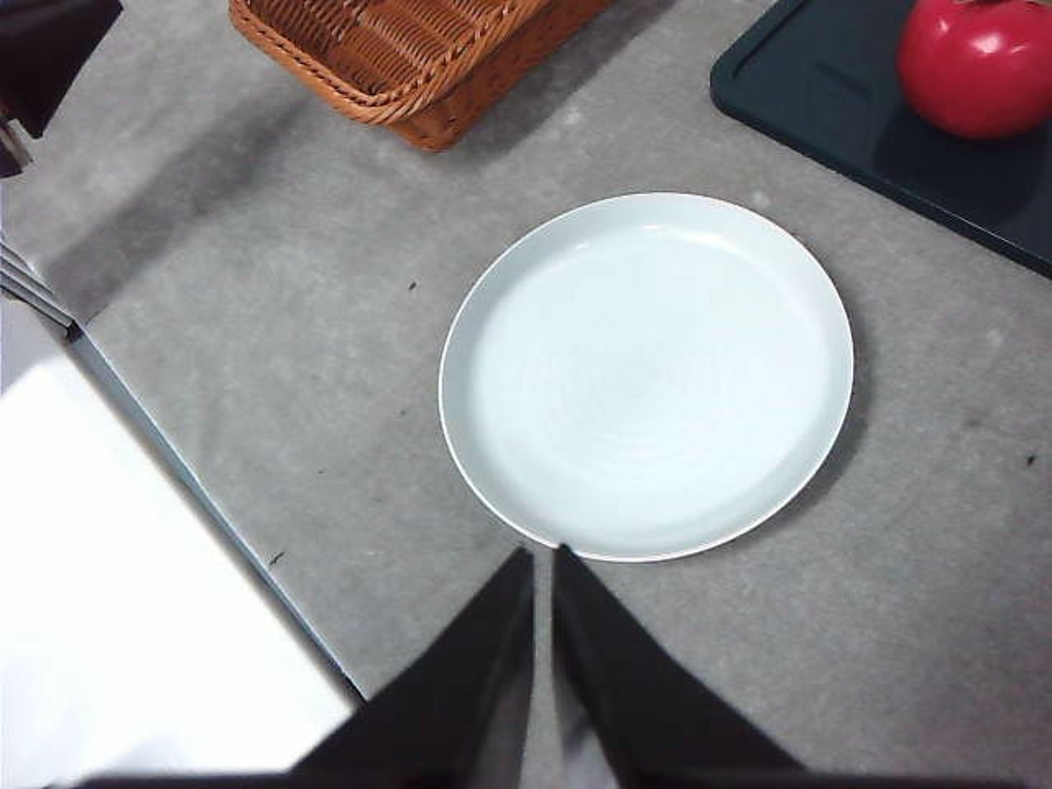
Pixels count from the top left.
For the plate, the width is 18.5 cm.
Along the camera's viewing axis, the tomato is 30.9 cm out.
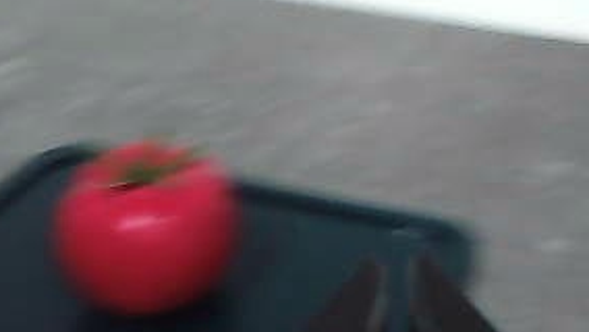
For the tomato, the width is 8.1 cm.
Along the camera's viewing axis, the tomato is 40.8 cm out.
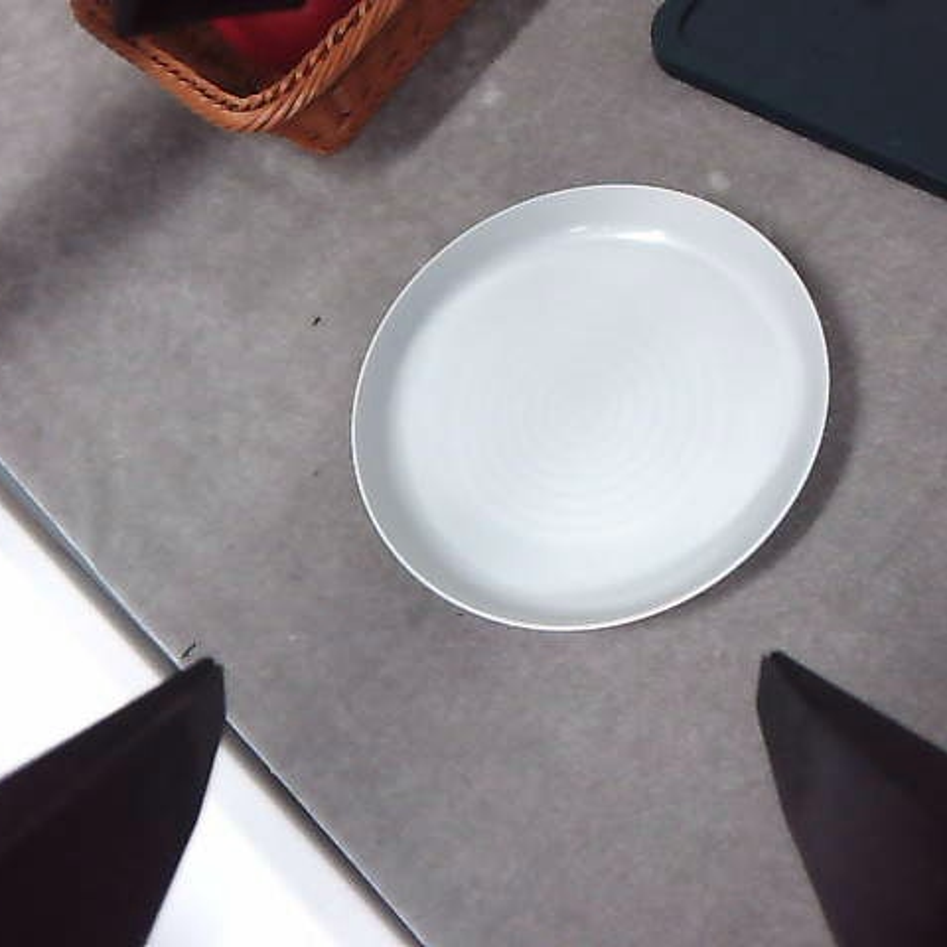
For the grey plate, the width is 18.5 cm.
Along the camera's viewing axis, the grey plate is 35.4 cm out.
